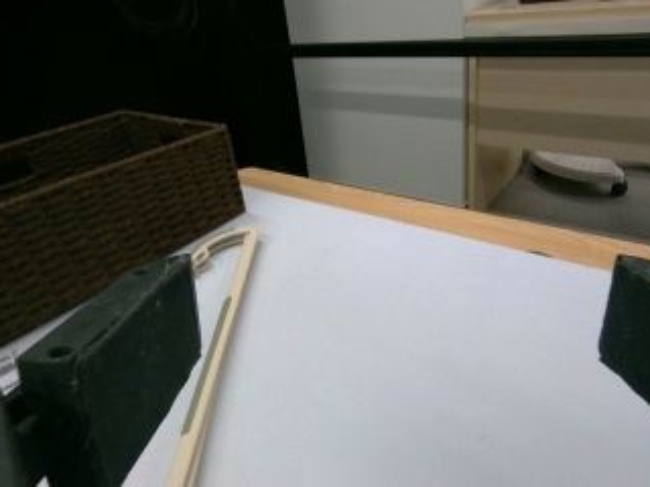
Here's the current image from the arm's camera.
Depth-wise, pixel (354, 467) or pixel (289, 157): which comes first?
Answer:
Pixel (354, 467).
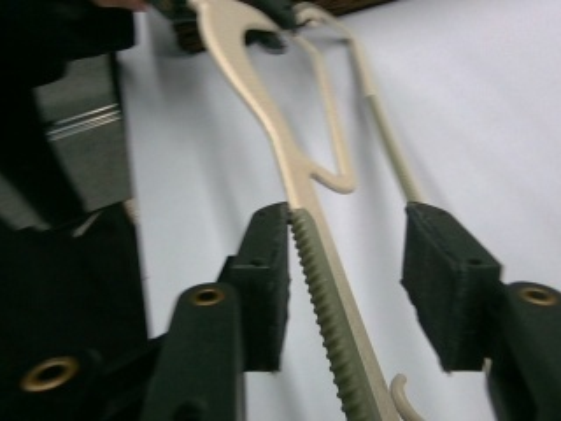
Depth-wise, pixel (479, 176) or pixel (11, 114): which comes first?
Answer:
Pixel (479, 176).
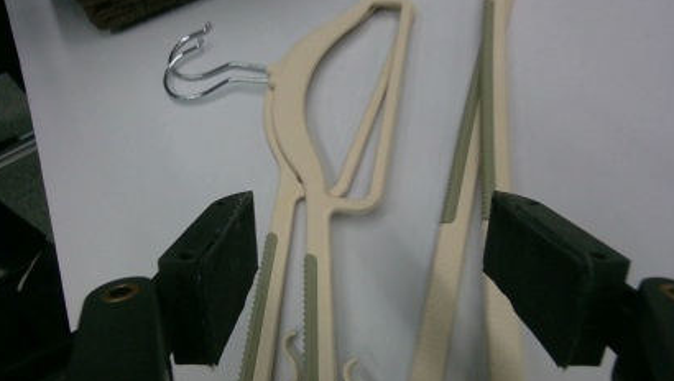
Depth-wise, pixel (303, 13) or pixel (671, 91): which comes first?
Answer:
Pixel (671, 91).
